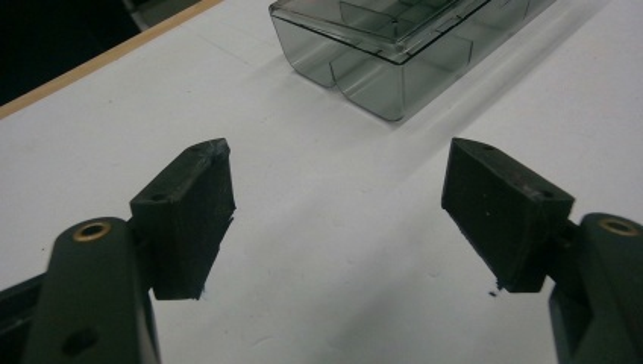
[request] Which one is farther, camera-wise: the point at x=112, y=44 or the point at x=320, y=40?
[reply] The point at x=112, y=44
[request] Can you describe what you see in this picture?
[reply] Two dark gripper jaws are spread apart above a white tabletop, with a translucent grey plastic container beyond them at the top of the view.
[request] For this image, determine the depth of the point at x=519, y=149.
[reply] 16.8 cm
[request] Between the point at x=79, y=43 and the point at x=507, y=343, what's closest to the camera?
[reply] The point at x=507, y=343
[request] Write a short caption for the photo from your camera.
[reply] An open black gripper reaches over a white surface toward a transparent plastic container.
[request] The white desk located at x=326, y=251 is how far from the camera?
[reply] 15.6 cm
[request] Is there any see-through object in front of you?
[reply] Yes, there is a clear, smoky-tinted plastic container in view.
